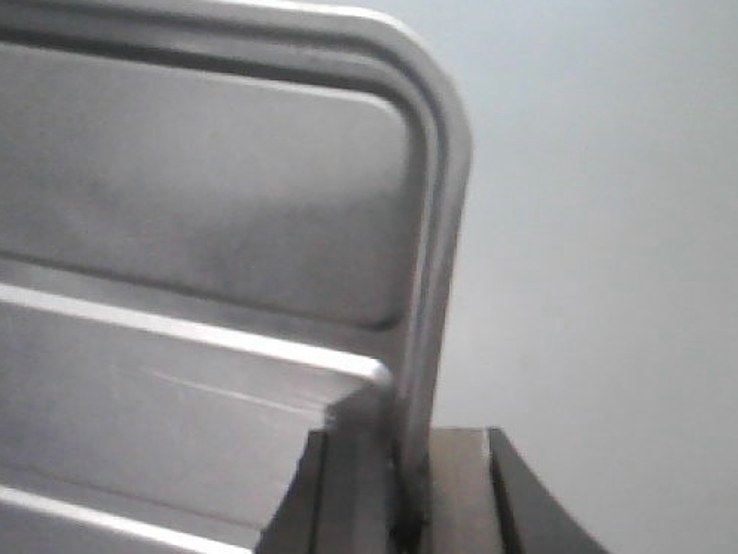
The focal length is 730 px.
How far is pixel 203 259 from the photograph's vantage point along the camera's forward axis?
4.80 inches

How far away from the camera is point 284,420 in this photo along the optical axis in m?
0.12

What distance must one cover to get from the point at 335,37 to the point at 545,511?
69mm

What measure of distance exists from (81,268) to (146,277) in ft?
0.04

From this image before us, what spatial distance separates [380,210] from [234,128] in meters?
0.03

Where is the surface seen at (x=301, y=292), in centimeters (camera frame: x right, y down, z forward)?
(-1.1, 0.3, 11.9)

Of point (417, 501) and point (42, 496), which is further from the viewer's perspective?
point (42, 496)

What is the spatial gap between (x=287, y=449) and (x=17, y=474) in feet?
0.19

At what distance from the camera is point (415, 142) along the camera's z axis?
0.11 m

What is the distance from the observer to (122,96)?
0.12m

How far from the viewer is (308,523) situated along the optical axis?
0.09 m

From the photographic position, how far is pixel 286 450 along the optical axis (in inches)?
5.05

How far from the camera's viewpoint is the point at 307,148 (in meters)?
0.11

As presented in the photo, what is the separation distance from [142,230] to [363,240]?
38mm

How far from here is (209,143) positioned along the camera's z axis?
119mm

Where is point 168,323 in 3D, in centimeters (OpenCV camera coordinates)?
(-3.4, 0.8, 12.6)

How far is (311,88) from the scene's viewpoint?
0.364 ft

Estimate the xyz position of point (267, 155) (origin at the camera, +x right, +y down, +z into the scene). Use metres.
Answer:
(-0.016, -0.019, 0.116)

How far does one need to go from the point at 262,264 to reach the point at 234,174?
0.01 m
